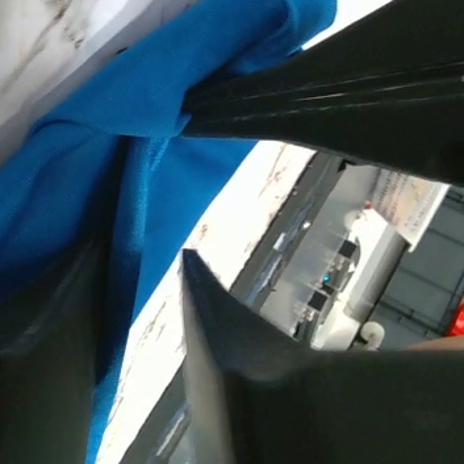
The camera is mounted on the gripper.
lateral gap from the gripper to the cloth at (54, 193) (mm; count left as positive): +17
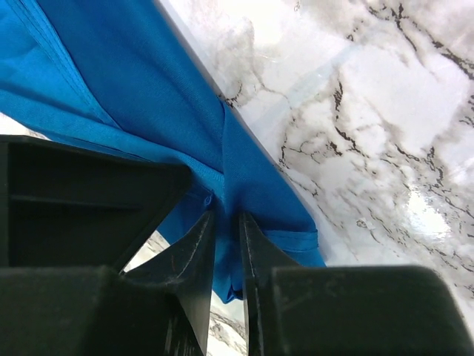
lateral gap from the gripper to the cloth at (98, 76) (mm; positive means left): +69
